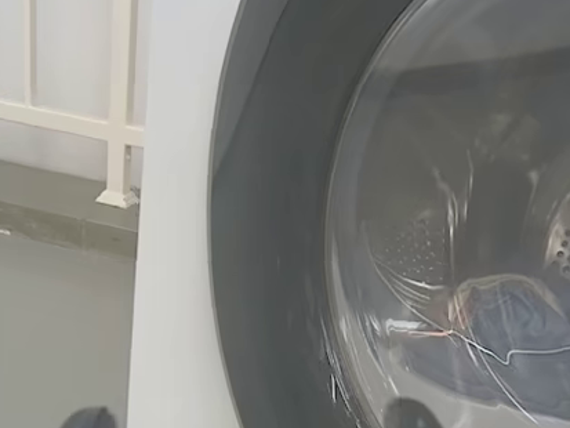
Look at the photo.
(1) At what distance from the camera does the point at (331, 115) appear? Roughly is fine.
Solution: 428 mm.
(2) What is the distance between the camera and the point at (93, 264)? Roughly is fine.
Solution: That's 1237 mm.
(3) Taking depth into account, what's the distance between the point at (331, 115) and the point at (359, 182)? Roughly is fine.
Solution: Just about 61 mm.
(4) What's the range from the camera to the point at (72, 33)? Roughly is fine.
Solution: Looks like 1177 mm.
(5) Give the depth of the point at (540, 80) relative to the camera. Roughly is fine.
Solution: It's 446 mm away.
